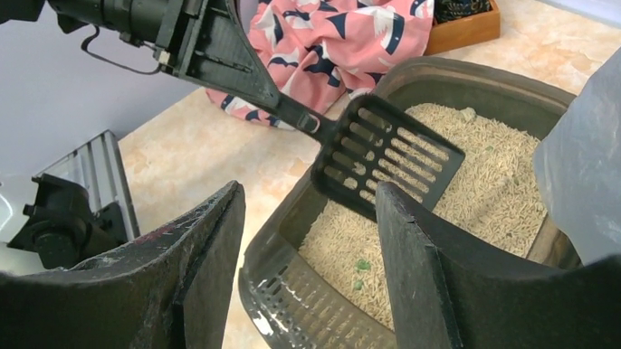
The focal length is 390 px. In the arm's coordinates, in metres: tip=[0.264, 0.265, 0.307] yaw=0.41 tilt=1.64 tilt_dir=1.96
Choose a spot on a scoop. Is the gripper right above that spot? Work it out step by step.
Scoop: pixel (386, 155)
Spot straight below the gripper: below the picture
Error right in the picture: about 0.019 m
Error up in the picture: about 0.142 m
Picture right, in the arm's axes = (cos(yaw), sin(yaw)) = (cos(0.41), sin(0.41)) = (0.917, 0.399)
Picture up, in the arm's axes = (-sin(yaw), cos(yaw)) = (-0.399, 0.917)
Move = error right * picture right + error up * picture up = 0.019 * (0.917, 0.399) + 0.142 * (-0.399, 0.917) = (-0.039, 0.138) m
Goal = tip + move = (0.264, 0.265) + (-0.039, 0.138) = (0.225, 0.403) m
Distance to move = sqrt((-0.039)^2 + 0.138^2) = 0.143 m
Lined up (within 0.02 m)? 0.143 >= 0.02, so no
